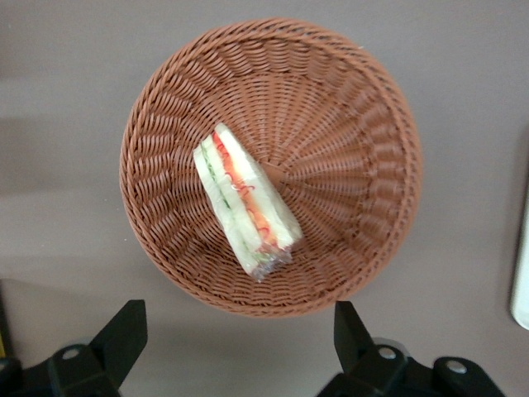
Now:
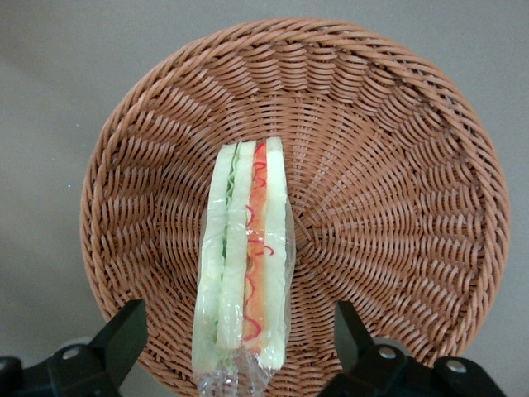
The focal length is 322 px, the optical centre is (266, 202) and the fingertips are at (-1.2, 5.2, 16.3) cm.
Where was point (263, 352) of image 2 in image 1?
[277, 239]
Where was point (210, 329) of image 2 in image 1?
[242, 246]
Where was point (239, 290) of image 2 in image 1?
[247, 219]
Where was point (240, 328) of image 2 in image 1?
[258, 236]
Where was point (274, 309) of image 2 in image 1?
[270, 214]
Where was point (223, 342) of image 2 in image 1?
[252, 248]
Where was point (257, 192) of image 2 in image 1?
[226, 161]
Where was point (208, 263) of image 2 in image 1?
[223, 217]
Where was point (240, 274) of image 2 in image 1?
[242, 210]
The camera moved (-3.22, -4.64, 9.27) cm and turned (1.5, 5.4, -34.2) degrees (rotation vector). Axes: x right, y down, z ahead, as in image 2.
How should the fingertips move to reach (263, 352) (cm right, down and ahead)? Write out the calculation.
Match in image 1: (277, 239)
Lens distortion: small
Without the rotation = (277, 239) rotated by (-1.5, -5.4, 34.2) degrees = (223, 238)
Shift in y = 238 − 352 = -114 px
Pixels from centre = 238 − 202 = 36 px
Depth = (focal length × move down − pixels from centre × move ahead) ÷ shift = (322 × (-4.64) − 36 × 9.27) ÷ (-114) = (-1494.08 − 333.72) ÷ (-114) = -1827.8 ÷ (-114) = 16.0 cm
Right of the camera = (x − centre x) × depth ÷ focal length = (263 − 266) × 16.0 ÷ 322 = -0.1 cm
Down from the camera = (y − centre y) × depth ÷ focal length = (352 − 202) × 16.0 ÷ 322 = 7.5 cm
From the fingertips = (right, down, depth) − fingertips = (-0.1, 7.5, 16.0) − (-1.2, 5.2, 16.3) = (1.1, 2.3, -0.3) cm
Between the fingers? no
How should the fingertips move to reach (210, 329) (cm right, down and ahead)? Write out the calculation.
Match in image 1: (242, 246)
Lens distortion: small
Without the rotation = (242, 246) rotated by (-1.5, -5.4, 34.2) degrees = (189, 224)
Shift in y = 224 − 329 = -105 px
Pixels from centre = 224 − 202 = 22 px
Depth = (focal length × move down − pixels from centre × move ahead) ÷ shift = (322 × (-4.64) − 22 × 9.27) ÷ (-105) = (-1494.08 − 203.94) ÷ (-105) = -1698.02 ÷ (-105) = 16.2 cm
Right of the camera = (x − centre x) × depth ÷ focal length = (210 − 266) × 16.2 ÷ 322 = -2.8 cm
Down from the camera = (y − centre y) × depth ÷ focal length = (329 − 202) × 16.2 ÷ 322 = 6.4 cm
From the fingertips = (right, down, depth) − fingertips = (-2.8, 6.4, 16.2) − (-1.2, 5.2, 16.3) = (-1.6, 1.2, -0.1) cm
Between the fingers? maybe
